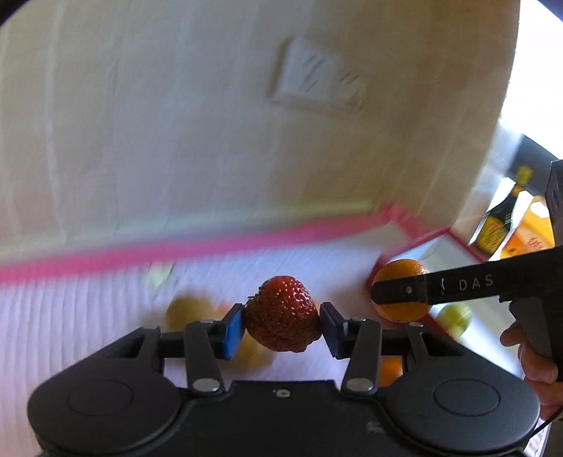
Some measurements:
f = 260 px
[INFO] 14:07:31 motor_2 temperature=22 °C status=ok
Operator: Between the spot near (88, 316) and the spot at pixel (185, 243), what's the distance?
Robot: 17.1 cm.
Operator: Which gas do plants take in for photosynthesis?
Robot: Plants take in carbon dioxide for photosynthesis.
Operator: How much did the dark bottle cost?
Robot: I can't tell the bottle's price from the photo.
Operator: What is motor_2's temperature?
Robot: 22 °C
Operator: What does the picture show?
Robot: A black gripper holds a bumpy, dark red round object above a pale surface with a pink edge, with blurry fruit-like items behind it and a hand holding a black bar at the right.
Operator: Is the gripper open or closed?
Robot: Closed on an object
